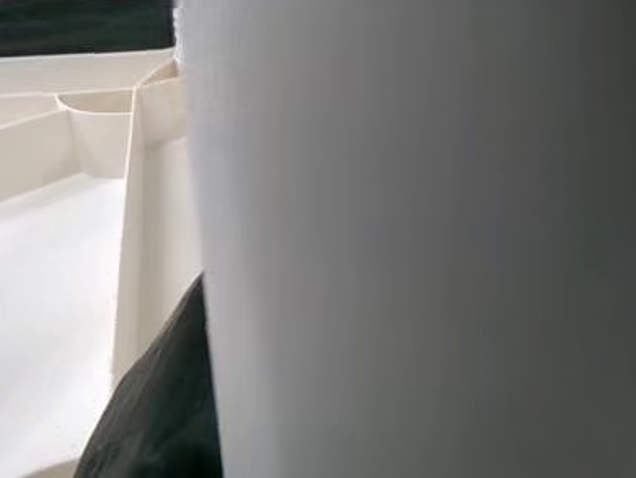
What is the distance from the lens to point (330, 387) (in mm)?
63

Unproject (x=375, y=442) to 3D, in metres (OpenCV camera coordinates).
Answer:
(0.006, 0.019, 0.064)

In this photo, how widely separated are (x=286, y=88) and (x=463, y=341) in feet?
0.087

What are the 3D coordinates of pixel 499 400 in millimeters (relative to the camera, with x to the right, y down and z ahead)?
(16, 14, 60)

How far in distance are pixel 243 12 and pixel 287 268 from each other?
2.3 cm

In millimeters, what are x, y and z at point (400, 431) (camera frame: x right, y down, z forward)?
(8, 18, 63)

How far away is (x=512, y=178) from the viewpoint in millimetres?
51

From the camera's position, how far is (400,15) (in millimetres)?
48

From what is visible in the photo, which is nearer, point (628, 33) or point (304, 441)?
point (628, 33)

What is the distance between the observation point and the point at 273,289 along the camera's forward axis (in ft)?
0.203

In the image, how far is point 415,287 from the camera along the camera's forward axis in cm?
5.7

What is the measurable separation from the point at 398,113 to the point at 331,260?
0.57 inches

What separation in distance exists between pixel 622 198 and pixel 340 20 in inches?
1.04

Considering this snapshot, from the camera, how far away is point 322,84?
0.053 meters

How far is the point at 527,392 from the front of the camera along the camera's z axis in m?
0.059

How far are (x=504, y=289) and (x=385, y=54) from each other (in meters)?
0.022

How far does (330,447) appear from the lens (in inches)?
2.58

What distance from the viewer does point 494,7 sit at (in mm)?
46

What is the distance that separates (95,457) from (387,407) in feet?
0.101
